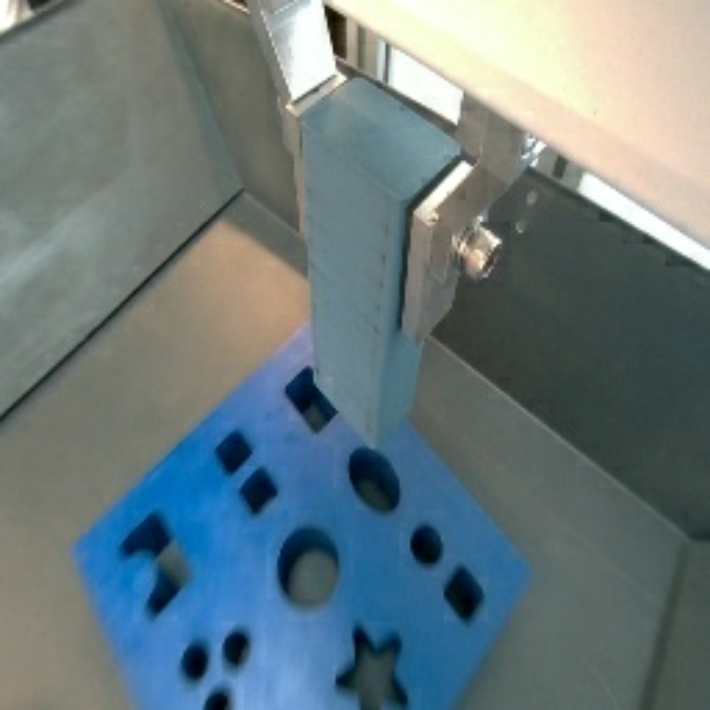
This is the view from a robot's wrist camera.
[request] How far apart are the spot at pixel (145,162) and the spot at pixel (156,140) in real space, point to point?
[reply] 2.3 centimetres
[request] Depth-wise, how much farther is the spot at pixel (156,140) than the spot at pixel (142,506)?
[reply] 16.4 centimetres
[request] In this image, which is closer: the spot at pixel (256,528) or the spot at pixel (231,314)?
[reply] the spot at pixel (256,528)
[request] Figure out whether the spot at pixel (303,478) or the spot at pixel (145,162) is nearer the camera.
[reply] the spot at pixel (303,478)
[request] How far away does the spot at pixel (181,101) sit from the point where this was shot?
[reply] 49.1 centimetres
